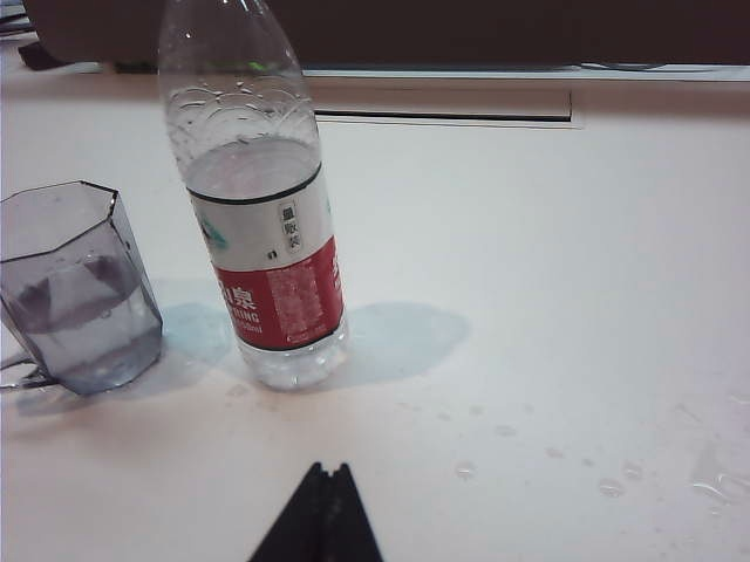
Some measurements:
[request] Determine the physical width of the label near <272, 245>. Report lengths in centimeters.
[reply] 5.8 cm
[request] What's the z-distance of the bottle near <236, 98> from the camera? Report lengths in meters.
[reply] 0.211 m
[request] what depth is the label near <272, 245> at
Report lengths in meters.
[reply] 0.240 m
